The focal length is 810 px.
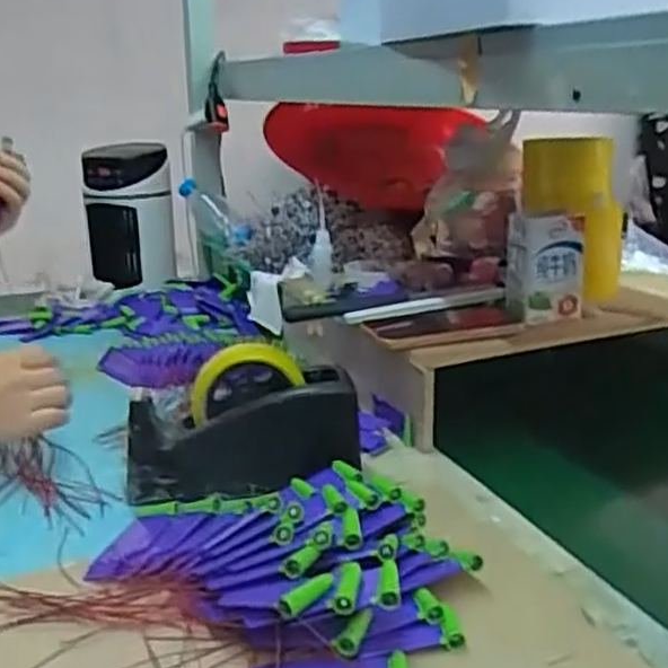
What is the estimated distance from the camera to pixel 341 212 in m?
1.08

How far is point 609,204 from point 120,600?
649 millimetres

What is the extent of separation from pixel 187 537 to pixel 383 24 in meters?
0.68

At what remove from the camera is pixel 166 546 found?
563 mm

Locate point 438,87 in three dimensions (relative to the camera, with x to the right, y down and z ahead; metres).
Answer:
(0.086, -0.204, 0.658)

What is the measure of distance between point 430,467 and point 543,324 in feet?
0.64

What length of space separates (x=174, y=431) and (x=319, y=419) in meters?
0.12

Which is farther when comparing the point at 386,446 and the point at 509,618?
the point at 386,446

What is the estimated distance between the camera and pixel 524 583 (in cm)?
53.3

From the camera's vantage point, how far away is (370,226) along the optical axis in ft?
3.68

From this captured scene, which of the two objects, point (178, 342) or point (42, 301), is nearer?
point (178, 342)

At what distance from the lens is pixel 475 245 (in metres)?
1.01

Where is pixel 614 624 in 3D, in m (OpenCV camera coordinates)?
(0.170, 0.176, 0.496)

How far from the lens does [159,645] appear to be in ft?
1.60

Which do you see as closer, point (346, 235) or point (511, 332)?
point (511, 332)

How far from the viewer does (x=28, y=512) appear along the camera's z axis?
64.2 centimetres

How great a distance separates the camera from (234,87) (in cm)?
107.1

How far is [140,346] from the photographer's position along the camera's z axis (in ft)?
3.02

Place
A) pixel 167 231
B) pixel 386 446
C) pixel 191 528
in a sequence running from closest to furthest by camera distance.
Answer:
pixel 191 528, pixel 386 446, pixel 167 231

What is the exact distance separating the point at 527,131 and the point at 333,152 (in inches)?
15.84

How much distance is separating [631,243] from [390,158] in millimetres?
396

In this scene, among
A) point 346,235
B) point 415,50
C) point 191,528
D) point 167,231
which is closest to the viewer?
point 191,528

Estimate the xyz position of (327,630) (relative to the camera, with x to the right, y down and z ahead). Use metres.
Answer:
(-0.003, 0.167, 0.463)
